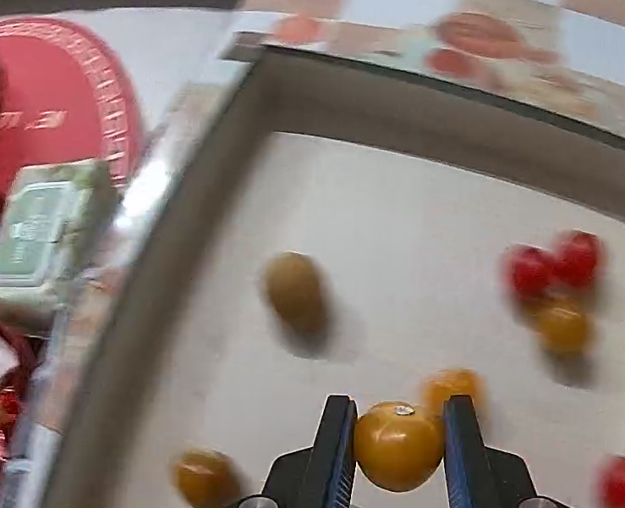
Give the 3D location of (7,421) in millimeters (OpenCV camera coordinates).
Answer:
(-245, 124, 345)

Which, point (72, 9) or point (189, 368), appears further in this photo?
point (72, 9)

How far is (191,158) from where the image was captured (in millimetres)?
202

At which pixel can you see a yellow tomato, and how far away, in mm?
(398, 447), 101 mm

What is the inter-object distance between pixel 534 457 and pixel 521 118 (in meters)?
0.141

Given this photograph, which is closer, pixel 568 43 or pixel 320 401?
pixel 320 401

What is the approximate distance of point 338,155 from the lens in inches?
9.28

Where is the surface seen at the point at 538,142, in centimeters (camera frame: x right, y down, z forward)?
(9.9, -5.1, 21.4)

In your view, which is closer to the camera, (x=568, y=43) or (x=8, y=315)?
(x=568, y=43)

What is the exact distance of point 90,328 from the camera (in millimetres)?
212

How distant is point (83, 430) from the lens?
16.9cm

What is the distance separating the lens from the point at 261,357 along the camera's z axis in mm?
196

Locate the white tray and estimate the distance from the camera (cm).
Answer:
[446,180], 22.5 cm

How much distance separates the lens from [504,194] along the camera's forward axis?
0.220 metres

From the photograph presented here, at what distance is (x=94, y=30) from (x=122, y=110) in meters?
0.822

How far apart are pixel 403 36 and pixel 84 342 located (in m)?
0.226

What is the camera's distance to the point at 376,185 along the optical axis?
22.6 cm

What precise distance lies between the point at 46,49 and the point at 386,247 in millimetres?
619

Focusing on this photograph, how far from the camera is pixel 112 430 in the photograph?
185 millimetres
